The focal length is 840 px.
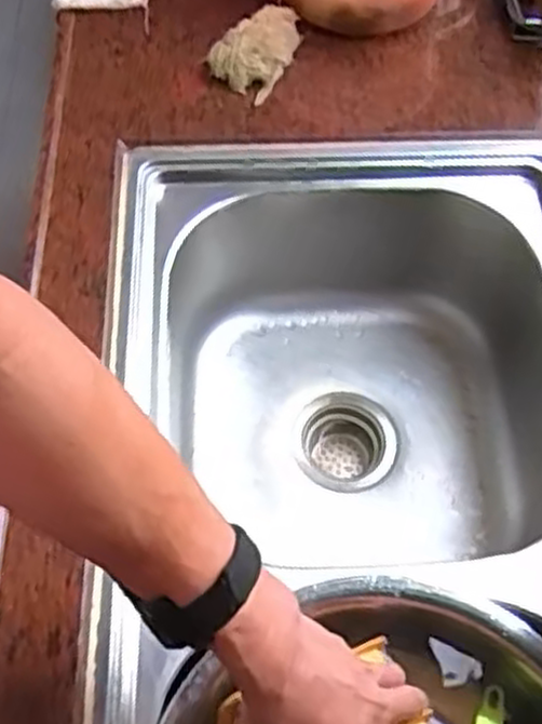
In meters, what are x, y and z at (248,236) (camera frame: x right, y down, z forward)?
(-0.022, -0.127, 0.835)

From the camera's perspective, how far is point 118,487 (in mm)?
387

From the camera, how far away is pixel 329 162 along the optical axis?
2.610 feet

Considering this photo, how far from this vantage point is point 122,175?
2.534ft

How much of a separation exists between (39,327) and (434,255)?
22.28 inches

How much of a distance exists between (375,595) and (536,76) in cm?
55.8

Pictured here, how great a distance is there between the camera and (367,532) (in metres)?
0.83

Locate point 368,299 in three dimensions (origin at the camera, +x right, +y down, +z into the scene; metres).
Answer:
(0.107, -0.069, 0.917)

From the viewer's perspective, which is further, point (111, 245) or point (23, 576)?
point (111, 245)

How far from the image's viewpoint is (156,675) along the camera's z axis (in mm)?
579

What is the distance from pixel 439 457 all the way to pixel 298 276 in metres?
0.24

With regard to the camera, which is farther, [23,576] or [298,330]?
[298,330]

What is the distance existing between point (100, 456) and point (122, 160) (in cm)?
46.6

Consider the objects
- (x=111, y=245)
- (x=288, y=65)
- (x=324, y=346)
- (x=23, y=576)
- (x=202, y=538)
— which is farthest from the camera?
(x=324, y=346)

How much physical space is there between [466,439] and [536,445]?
0.07 metres

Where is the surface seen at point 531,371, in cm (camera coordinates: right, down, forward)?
(26.1, 0.9, 84.0)

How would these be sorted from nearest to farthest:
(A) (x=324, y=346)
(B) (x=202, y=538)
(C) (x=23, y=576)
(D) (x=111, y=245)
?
(B) (x=202, y=538) → (C) (x=23, y=576) → (D) (x=111, y=245) → (A) (x=324, y=346)

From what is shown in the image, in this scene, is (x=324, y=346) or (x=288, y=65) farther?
(x=324, y=346)

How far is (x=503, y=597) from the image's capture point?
61.2cm

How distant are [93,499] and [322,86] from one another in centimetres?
56.2

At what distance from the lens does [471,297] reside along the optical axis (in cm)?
86.8

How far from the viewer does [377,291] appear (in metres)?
0.91

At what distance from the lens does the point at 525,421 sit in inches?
33.27
